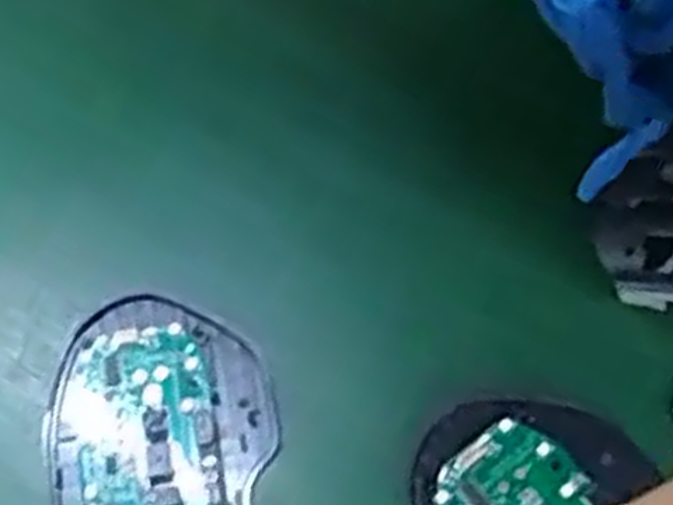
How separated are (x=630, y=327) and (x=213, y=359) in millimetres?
158

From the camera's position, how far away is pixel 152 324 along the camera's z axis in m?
0.354

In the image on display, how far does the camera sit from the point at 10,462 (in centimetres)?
34.5

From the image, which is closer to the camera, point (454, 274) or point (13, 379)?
point (13, 379)

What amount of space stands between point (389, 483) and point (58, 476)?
137mm

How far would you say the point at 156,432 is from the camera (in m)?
0.342

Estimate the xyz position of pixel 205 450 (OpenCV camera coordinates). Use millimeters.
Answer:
(-42, 63, 338)

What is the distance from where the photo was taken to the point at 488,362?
0.431 metres

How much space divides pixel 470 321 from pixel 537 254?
0.038 metres

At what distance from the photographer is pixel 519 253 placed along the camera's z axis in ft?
1.457

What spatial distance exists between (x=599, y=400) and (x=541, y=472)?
0.217ft

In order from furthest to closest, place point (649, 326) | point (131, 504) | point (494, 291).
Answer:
point (494, 291) → point (649, 326) → point (131, 504)

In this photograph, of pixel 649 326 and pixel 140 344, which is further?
pixel 649 326

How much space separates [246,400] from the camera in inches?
13.78

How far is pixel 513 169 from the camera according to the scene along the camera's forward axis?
0.457m

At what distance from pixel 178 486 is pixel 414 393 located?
0.135 m

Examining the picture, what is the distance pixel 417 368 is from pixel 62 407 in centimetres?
15.8

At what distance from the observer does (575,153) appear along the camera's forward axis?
0.447 meters

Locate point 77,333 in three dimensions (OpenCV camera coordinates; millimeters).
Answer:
(-88, 28, 358)

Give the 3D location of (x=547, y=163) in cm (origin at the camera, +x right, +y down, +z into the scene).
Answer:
(8.7, -3.7, 45.1)

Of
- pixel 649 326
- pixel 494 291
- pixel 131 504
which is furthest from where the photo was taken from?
pixel 494 291

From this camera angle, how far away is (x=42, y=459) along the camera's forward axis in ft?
1.132

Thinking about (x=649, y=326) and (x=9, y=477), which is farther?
(x=649, y=326)
